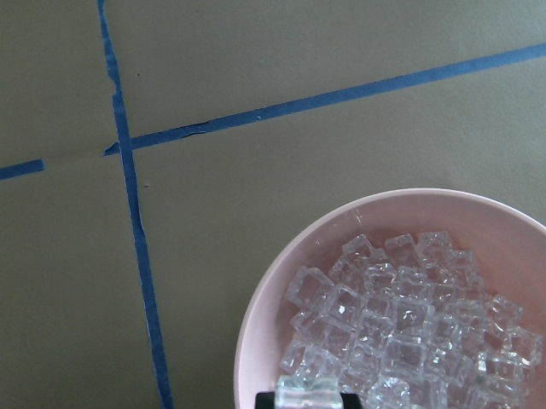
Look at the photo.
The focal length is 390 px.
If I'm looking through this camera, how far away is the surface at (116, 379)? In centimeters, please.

Roughly 31.1 centimeters

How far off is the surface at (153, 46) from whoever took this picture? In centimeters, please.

Roughly 33.9 centimeters

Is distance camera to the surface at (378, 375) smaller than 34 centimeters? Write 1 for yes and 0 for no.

1

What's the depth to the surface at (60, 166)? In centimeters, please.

Roughly 33.3 centimeters

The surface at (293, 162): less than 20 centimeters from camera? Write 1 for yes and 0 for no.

0

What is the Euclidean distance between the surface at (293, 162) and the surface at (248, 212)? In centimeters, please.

Roughly 5.4 centimeters

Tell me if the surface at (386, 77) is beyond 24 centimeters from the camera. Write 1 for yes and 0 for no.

1

